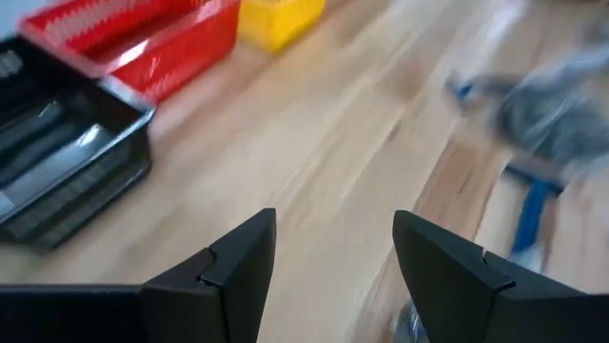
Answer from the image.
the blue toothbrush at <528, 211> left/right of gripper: Right
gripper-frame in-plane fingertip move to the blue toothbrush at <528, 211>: Right 14.0 cm / down 3.9 cm
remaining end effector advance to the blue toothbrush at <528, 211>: 9.0 cm
